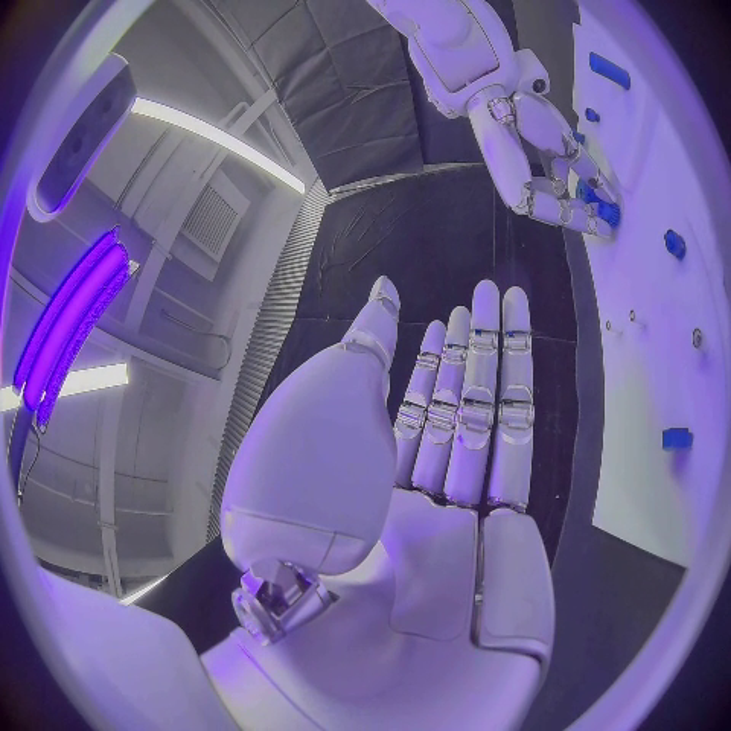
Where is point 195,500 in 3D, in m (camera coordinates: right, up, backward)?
(-1.310, -0.794, -1.116)

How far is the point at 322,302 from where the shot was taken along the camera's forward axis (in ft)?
3.491

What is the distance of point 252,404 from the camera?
3.720 ft

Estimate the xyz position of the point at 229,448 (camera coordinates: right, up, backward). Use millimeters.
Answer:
(-921, -418, -1142)

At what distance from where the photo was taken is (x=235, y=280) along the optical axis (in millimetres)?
1552

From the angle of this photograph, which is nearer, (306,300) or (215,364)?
(306,300)

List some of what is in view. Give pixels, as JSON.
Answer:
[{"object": "board", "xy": [657, 337]}]

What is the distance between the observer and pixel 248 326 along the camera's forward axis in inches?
53.07

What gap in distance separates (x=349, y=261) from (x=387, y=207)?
334 millimetres

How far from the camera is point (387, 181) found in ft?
3.550

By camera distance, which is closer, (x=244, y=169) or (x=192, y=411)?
(x=192, y=411)

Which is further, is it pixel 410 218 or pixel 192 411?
pixel 192 411

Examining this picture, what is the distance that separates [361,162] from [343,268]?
0.595 metres

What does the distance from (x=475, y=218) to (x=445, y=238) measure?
0.554 ft

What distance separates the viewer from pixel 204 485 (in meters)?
1.136

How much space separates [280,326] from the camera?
3.890 feet

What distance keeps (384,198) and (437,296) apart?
66.1 cm

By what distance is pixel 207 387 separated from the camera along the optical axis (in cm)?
135.2
